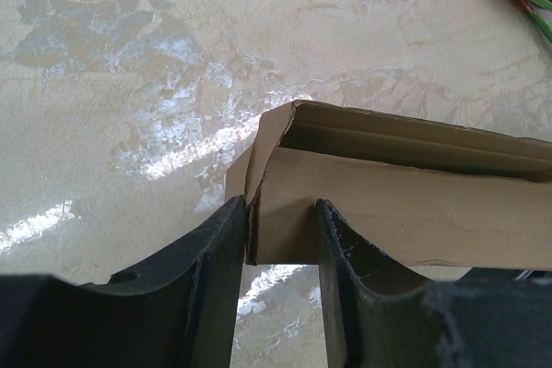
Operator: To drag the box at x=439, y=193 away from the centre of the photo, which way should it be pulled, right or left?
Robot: Right.
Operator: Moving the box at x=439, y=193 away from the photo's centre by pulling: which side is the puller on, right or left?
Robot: Right.
